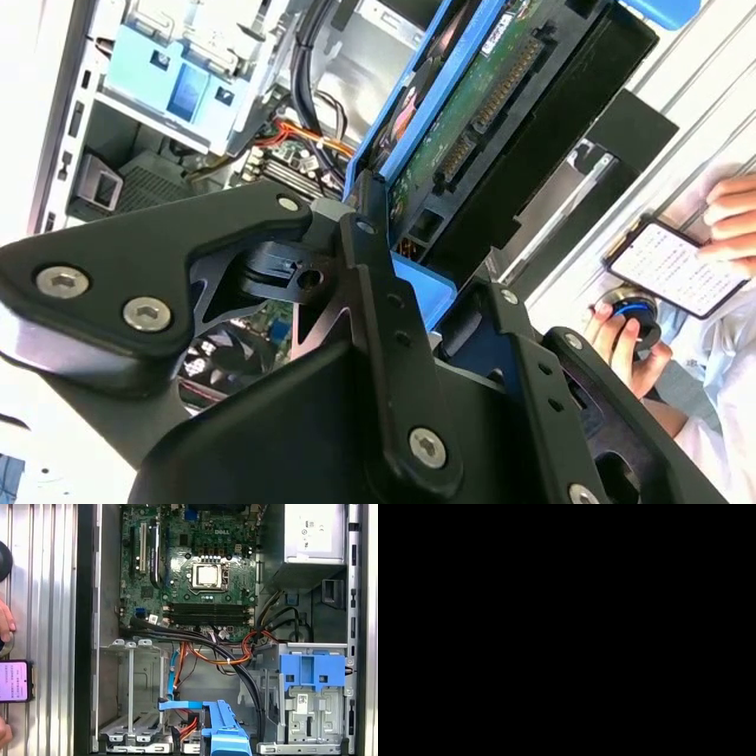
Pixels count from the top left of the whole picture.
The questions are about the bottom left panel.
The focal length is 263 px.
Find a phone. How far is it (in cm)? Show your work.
Location: (12, 680)
Opposite edges: (14, 659), (14, 702)
Apparent size = 702 − 659 = 43 px
Real size ≈ 7.8 cm
Depth = focal length × real size ÷ apparent size = 263 × 7.8 ÷ 43 = 47.7 cm
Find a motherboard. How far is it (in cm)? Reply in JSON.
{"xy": [194, 567], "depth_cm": 47.0}
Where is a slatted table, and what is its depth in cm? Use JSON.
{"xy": [49, 635], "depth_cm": 48.3}
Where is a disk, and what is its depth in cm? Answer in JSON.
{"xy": [227, 743], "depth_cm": 11.5}
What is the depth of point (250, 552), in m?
0.469
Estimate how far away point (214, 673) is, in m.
0.490
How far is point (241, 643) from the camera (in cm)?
44.5
